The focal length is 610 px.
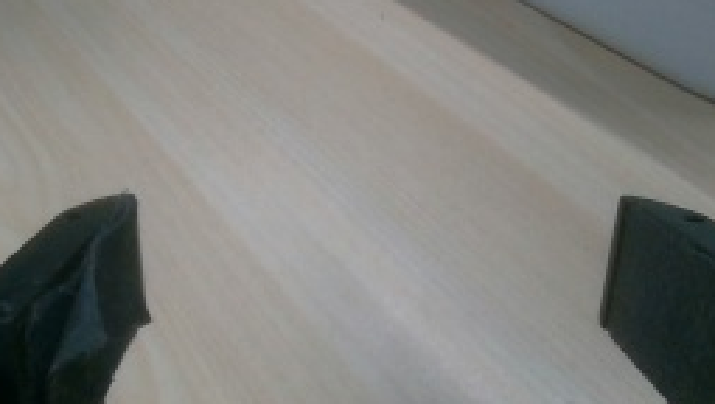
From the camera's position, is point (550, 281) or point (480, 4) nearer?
point (550, 281)

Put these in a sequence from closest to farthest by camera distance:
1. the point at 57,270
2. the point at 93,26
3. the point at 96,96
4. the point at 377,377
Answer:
the point at 57,270
the point at 377,377
the point at 96,96
the point at 93,26

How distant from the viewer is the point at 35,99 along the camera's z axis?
0.22 m

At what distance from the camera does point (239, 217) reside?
0.19 meters

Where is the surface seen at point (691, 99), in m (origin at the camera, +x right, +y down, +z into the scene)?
(0.108, -0.033, 0.203)

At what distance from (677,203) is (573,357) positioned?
5.9 cm

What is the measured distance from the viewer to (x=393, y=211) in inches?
7.29

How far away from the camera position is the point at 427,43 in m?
0.23

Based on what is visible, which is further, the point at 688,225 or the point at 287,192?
the point at 287,192

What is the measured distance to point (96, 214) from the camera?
0.09 metres

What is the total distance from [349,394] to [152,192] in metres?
0.09

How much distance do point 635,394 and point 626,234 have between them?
7.7 centimetres

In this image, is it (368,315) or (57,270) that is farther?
(368,315)

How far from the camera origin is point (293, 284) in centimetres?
17.3

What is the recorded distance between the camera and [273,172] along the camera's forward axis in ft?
0.64

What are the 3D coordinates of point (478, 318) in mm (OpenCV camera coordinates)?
(32, 31, 165)

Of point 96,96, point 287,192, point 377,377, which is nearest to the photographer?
point 377,377

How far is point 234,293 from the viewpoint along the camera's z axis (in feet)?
0.57

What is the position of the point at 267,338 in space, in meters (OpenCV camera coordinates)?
(-0.025, 0.037, 0.165)

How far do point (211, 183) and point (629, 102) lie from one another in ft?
0.45

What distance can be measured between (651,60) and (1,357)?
0.20 metres

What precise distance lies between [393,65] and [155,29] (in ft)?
0.32

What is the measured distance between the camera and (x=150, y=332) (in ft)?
0.55
